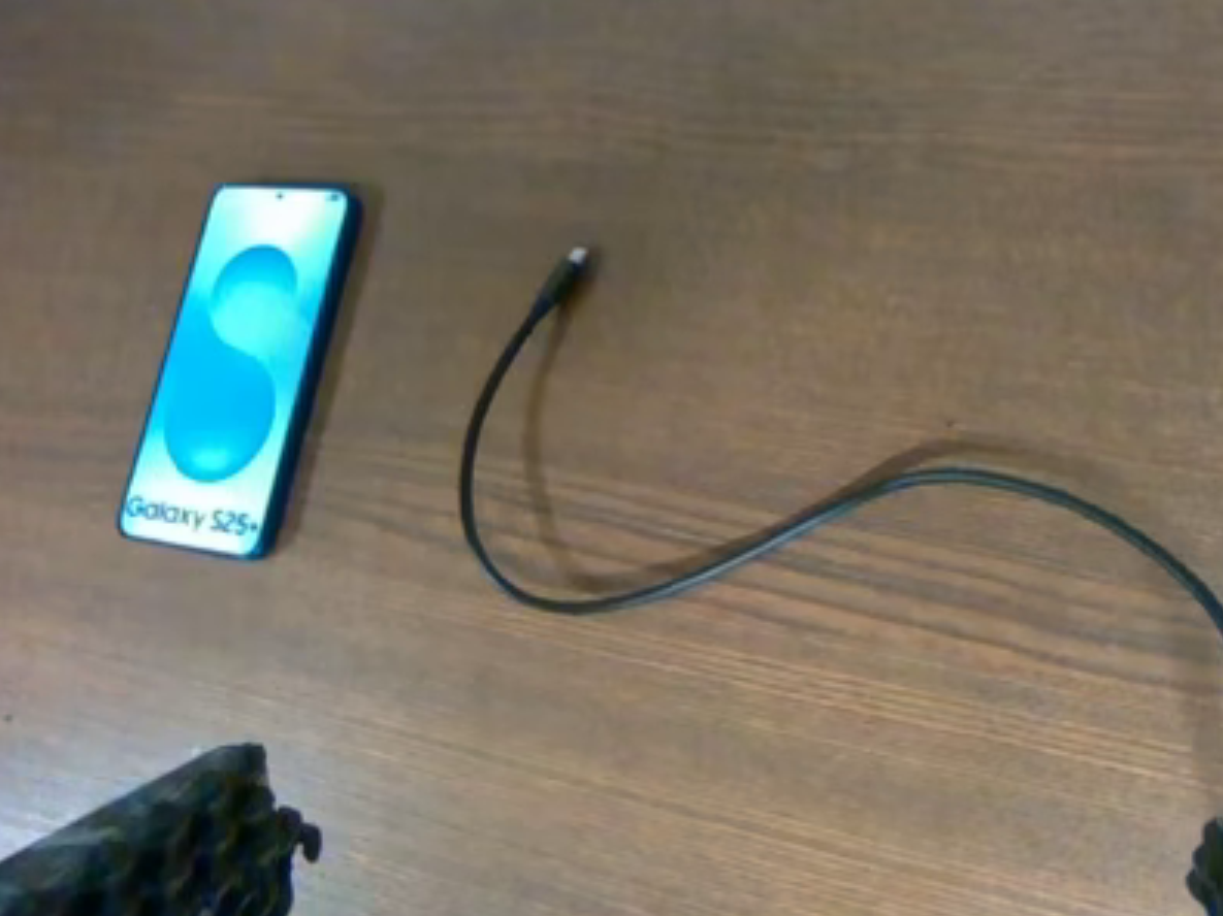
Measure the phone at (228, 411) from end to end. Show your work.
Physical size ~ 15.8 cm
Endpoints: (192, 547), (289, 185)
Apparent size = sqrt((289 - 192)**2 + (547 - 185)**2) = 375 px
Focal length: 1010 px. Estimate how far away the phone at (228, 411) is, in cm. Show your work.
Depth = focal length * physical size / apparent size = 1010 * 15.8 / 375 = 42.6 cm
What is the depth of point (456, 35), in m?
0.442
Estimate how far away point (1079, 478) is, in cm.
33.1
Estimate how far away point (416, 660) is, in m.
0.374
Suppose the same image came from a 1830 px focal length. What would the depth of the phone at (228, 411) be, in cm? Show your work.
Depth = focal length * physical size / apparent size = 1830 * 15.8 / 375 = 77.1 cm
